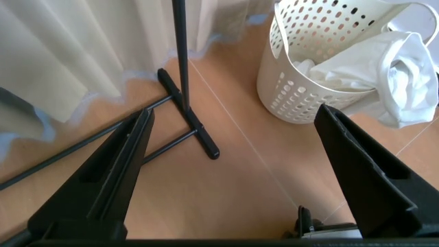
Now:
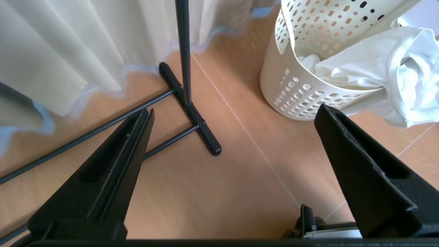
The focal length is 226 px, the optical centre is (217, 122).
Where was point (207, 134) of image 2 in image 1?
[205, 138]
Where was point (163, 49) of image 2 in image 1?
[162, 56]
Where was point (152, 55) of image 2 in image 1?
[151, 61]
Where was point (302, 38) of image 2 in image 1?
[296, 43]
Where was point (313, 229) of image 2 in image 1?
[311, 230]
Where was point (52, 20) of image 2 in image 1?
[54, 28]
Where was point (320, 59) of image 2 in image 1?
[315, 63]
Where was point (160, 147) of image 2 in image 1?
[159, 152]
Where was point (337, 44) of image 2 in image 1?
[331, 49]
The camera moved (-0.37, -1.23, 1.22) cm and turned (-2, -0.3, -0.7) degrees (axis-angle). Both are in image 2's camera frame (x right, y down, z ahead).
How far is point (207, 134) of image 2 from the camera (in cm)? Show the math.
In image 1: (205, 138)
Lens distortion: small
Without the rotation = (205, 138) rotated by (2, 0.3, 0.7) degrees = (206, 130)
Parallax in y = 130 - 134 = -4 px, too small to triangulate
Depth: about 77.7 cm
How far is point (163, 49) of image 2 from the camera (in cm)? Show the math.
In image 1: (162, 56)
Lens distortion: small
Without the rotation = (162, 56) rotated by (2, 0.3, 0.7) degrees = (164, 47)
Parallax in y = 47 - 49 = -2 px, too small to triangulate
Depth: about 82.2 cm
